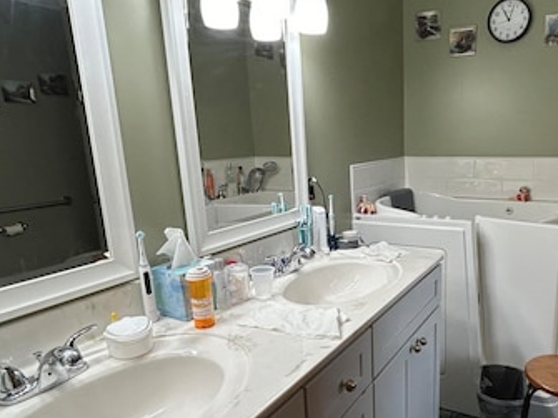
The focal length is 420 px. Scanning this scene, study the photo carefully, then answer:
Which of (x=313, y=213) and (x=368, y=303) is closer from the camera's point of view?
(x=368, y=303)

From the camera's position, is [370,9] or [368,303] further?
[370,9]

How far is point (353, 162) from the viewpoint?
220 cm

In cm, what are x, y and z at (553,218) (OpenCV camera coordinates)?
(137, 5, 185)

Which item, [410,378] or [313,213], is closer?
[410,378]

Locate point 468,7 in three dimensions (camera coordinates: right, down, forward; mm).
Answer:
(1154, -1203, 2427)

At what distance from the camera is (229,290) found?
127 cm

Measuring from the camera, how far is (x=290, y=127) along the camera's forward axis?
1748mm

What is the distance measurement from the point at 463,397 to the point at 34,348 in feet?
5.75

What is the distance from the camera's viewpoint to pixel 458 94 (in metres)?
2.53

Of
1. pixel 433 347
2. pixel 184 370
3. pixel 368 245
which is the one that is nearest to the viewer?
pixel 184 370

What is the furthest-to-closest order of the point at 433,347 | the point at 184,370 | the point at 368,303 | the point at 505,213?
the point at 505,213 → the point at 433,347 → the point at 368,303 → the point at 184,370

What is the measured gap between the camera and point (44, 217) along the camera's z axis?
1.08 meters

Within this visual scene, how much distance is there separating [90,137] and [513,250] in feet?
5.28

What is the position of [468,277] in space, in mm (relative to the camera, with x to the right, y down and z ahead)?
(869, 312, 1756)

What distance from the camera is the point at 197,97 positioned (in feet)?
4.57

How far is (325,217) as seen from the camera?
181 centimetres

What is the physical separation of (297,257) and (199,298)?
0.56m

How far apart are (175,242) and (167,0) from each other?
0.66m

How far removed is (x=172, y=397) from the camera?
988 millimetres

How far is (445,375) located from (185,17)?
5.98 ft

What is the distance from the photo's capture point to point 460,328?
1.81 metres

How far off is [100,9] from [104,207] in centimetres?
46
